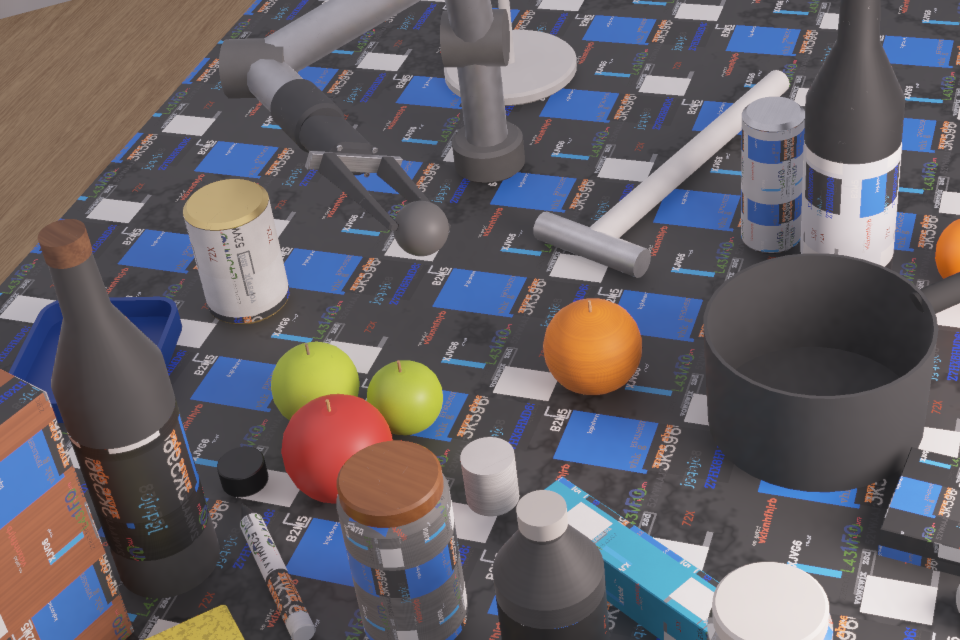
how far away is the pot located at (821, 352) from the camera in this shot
Approx. 50.0 inches
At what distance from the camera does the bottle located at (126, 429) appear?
Approx. 40.9 inches
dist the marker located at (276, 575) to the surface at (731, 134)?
Approx. 26.0 inches
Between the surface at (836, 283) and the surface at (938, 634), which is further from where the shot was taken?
The surface at (836, 283)
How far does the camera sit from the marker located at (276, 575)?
Approx. 44.2 inches
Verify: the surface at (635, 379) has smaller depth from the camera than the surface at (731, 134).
Yes
